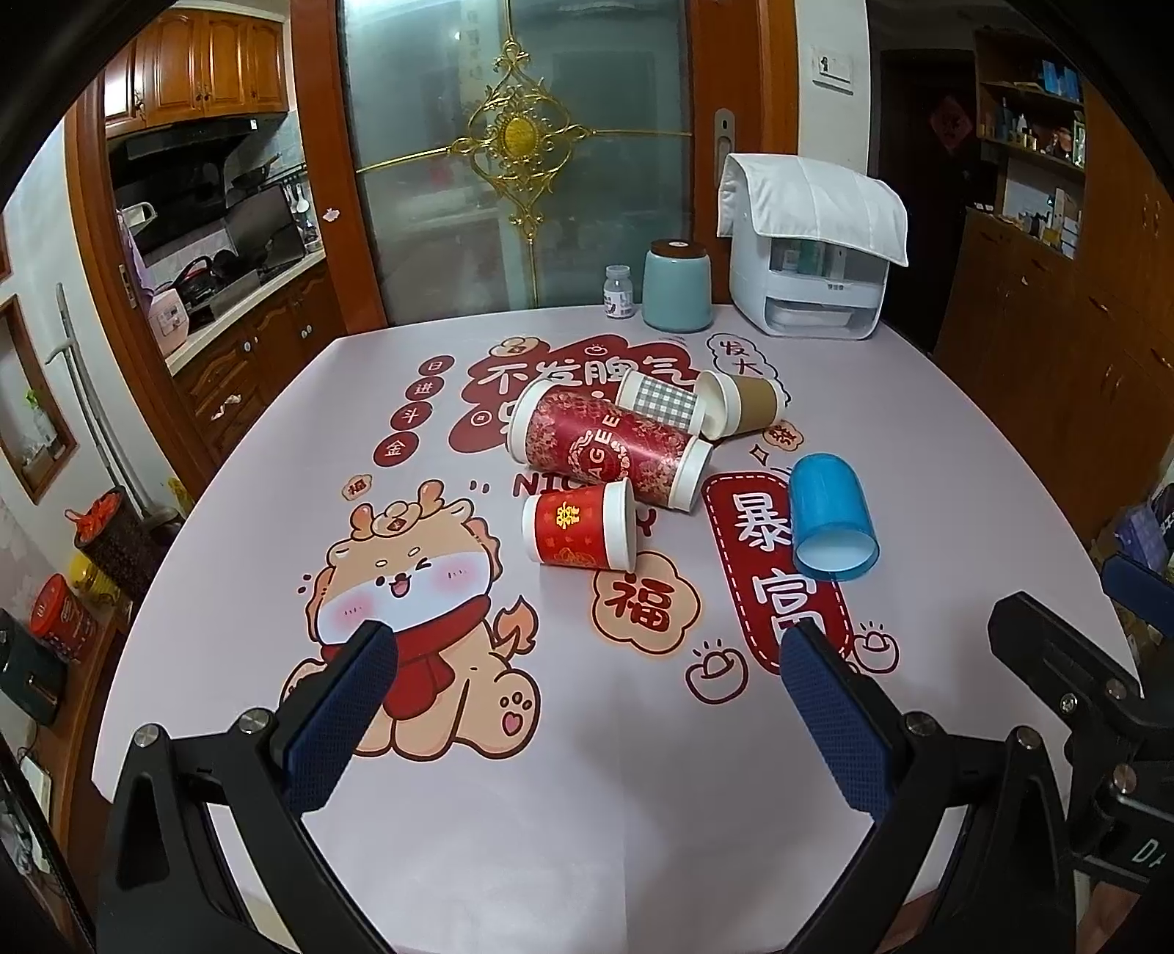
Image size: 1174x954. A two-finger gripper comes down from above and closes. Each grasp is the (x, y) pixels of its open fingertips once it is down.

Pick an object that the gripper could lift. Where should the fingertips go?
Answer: [[519, 522], [634, 542]]

